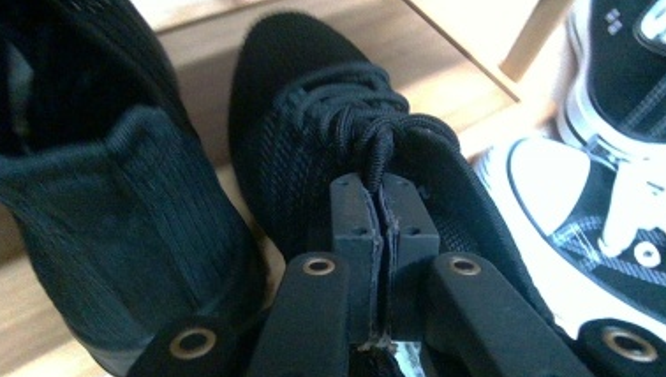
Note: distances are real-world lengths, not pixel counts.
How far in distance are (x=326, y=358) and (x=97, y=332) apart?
0.112 metres

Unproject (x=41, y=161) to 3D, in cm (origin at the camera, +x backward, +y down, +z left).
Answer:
(-8.0, -0.6, 6.1)

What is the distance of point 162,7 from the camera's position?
306 mm

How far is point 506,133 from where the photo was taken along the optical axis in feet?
0.861

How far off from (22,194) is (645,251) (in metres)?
0.240

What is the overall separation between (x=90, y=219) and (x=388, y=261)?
7.5cm

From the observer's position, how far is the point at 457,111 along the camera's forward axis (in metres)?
0.274

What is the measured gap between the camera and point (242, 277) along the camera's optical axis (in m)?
0.157

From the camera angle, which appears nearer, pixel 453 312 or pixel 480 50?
pixel 453 312

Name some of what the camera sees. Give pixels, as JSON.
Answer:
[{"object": "black knit shoe", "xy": [312, 115]}]

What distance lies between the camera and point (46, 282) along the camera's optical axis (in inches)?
4.82

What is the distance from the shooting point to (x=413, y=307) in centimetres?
8.3

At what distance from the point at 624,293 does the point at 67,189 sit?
229 millimetres

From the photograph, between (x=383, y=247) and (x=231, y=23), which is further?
(x=231, y=23)

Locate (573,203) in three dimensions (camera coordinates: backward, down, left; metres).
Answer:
(-0.192, 0.008, -0.122)

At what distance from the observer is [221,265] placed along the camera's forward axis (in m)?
0.145

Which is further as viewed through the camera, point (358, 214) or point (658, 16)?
point (658, 16)

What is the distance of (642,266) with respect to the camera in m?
0.181
